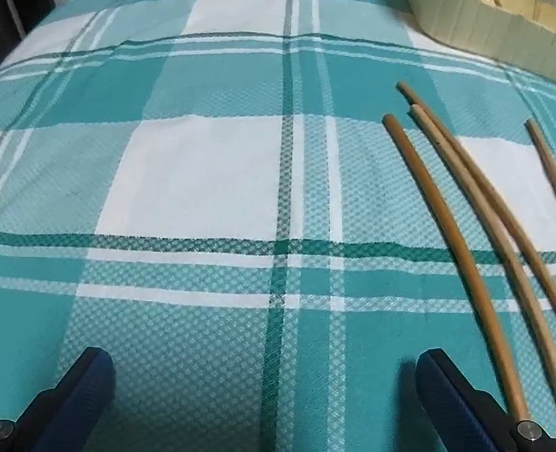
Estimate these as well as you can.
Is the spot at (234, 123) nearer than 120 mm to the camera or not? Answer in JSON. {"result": false}
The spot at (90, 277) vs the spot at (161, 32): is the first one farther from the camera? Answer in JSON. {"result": false}
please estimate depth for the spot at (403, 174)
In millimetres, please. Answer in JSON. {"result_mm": 165}
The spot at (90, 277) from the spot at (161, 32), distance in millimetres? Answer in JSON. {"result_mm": 203}
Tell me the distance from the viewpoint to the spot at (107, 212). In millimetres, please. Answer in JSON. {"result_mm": 149}
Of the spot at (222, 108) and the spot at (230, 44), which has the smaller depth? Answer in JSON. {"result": "spot at (222, 108)"}
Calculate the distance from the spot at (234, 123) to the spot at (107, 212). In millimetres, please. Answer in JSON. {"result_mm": 77}
